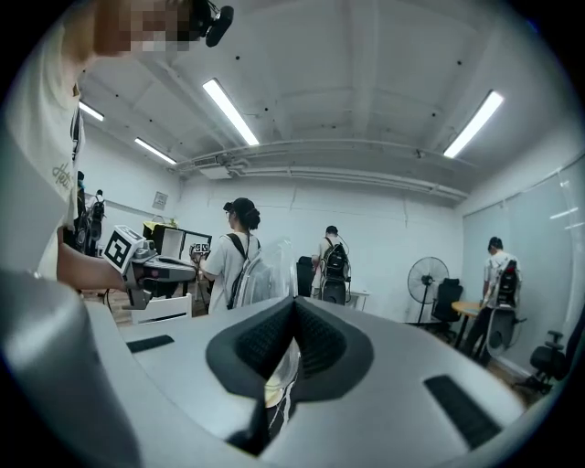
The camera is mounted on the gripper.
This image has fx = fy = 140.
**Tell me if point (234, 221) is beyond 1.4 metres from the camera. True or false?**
false

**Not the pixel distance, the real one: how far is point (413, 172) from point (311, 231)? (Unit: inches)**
100.8 inches

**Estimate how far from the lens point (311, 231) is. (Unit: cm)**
278.3 centimetres

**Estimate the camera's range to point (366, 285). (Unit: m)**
2.336 metres

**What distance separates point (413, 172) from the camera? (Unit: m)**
2.230 metres

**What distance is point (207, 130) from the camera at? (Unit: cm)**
220.7 centimetres

